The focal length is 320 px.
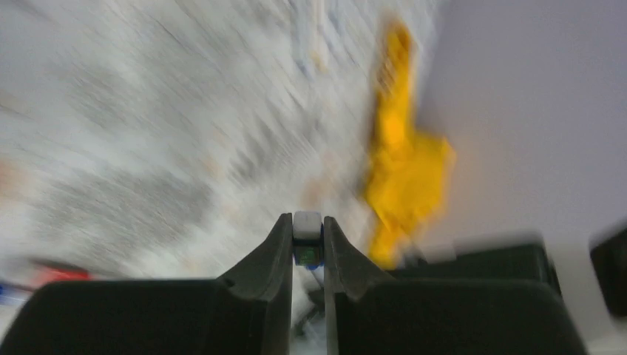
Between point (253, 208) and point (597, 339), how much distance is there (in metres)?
0.790

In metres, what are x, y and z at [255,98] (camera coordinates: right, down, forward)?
(-0.054, -0.074, 0.285)

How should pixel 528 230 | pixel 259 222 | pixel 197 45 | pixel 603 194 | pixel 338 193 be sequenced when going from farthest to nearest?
1. pixel 528 230
2. pixel 603 194
3. pixel 338 193
4. pixel 259 222
5. pixel 197 45

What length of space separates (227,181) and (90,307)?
0.877 ft

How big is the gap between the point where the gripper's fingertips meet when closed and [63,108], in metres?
0.146

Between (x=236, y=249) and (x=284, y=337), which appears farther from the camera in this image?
(x=236, y=249)

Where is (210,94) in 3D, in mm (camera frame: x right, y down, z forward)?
(-81, -67, 244)

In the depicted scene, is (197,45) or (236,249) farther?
(236,249)

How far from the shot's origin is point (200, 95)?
23.7 cm

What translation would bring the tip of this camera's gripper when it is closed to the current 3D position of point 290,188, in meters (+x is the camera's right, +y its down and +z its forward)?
(-0.028, -0.010, 0.238)

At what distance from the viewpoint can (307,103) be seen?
352 millimetres

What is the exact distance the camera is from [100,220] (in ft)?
0.678

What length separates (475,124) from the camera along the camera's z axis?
683mm

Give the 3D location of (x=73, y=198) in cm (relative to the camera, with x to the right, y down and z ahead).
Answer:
(-14.5, 1.1, 18.9)

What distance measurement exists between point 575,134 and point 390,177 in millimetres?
360

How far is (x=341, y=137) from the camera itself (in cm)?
44.8

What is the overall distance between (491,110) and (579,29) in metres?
0.185

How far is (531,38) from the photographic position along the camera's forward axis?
1.936ft

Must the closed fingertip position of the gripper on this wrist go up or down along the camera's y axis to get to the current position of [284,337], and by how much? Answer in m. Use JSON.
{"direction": "down", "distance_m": 0.021}

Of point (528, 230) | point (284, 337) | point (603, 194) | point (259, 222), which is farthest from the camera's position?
point (528, 230)

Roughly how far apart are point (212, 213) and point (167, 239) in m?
0.046

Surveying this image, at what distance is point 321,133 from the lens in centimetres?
40.1

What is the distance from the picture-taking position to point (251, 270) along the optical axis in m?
0.082

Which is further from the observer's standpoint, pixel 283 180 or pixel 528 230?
pixel 528 230

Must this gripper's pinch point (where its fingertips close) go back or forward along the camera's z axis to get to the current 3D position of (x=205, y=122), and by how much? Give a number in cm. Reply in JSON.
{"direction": "forward", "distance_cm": 9.9}

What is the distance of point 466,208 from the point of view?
0.743 m

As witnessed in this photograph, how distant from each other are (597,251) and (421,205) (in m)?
0.459
